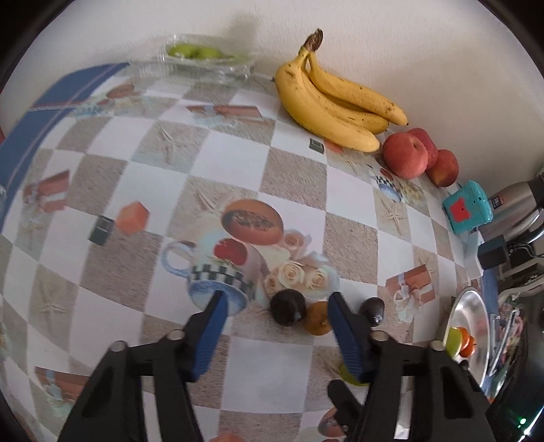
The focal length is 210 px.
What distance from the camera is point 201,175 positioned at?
0.569 ft

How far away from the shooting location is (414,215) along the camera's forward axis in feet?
0.82

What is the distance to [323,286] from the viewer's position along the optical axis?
17.3 cm

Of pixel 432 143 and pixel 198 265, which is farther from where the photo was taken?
pixel 432 143

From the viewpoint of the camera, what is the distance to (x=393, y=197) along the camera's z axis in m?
0.24

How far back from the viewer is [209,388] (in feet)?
0.39

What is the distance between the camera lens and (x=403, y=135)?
235 mm

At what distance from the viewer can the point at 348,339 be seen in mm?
80

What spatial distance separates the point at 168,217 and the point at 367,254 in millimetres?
188

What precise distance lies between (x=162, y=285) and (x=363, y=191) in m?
0.23

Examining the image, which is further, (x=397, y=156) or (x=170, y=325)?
(x=397, y=156)

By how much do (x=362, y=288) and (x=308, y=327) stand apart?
74mm

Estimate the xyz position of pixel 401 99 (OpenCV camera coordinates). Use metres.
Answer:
(0.234, -0.261, 0.271)

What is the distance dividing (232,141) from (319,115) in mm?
110

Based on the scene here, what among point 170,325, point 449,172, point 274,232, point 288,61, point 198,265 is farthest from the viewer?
point 449,172

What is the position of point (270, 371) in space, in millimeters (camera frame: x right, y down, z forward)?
(-4, 99, 135)

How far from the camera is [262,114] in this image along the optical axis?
231mm
